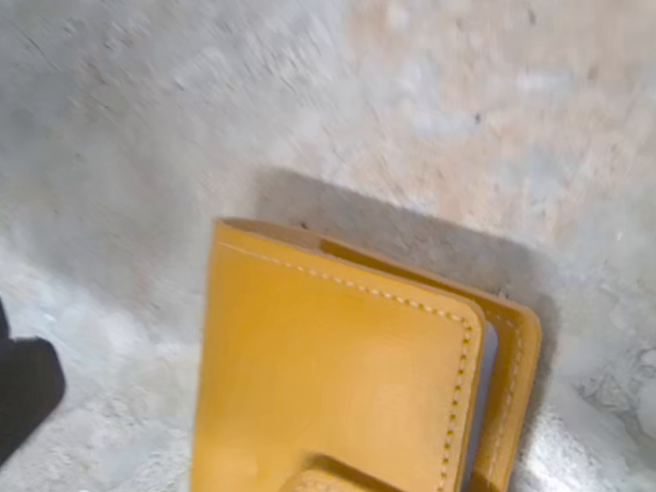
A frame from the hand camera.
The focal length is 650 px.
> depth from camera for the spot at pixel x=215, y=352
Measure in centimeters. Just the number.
15.0
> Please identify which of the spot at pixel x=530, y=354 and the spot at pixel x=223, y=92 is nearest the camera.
spot at pixel x=530, y=354
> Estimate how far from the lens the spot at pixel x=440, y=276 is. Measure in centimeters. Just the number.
13.7
